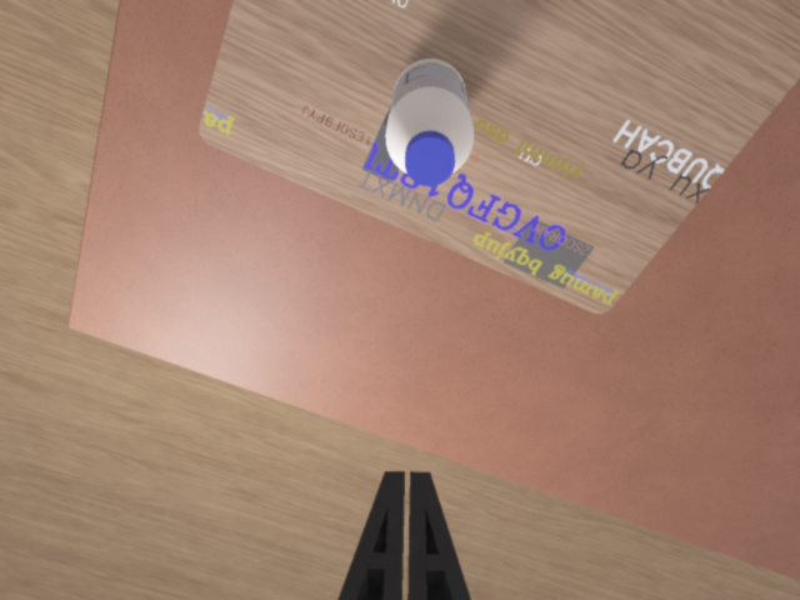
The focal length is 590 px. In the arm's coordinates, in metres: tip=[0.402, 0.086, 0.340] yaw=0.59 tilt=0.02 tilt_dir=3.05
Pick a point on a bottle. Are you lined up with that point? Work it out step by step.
Bottle: at (429, 123)
Going straight down, the gripper lands at: (421, 126)
Error right in the image: about 0.005 m
Error up in the image: about 0.002 m
Image right, in the arm's axes = (cos(yaw), sin(yaw)) = (cos(0.59), sin(0.59)) = (0.831, 0.556)
Image up, in the arm's axes = (-sin(yaw), cos(yaw)) = (-0.556, 0.831)
Move = error right * image right + error up * image up = 0.005 * (0.831, 0.556) + 0.002 * (-0.556, 0.831) = (0.003, 0.004) m
Goal = tip + move = (0.402, 0.086) + (0.003, 0.004) = (0.405, 0.090) m
Distance to move = sqrt(0.003^2 + 0.004^2) = 0.005 m
Lined up (within 0.02 m)? 0.005 < 0.02, so yes
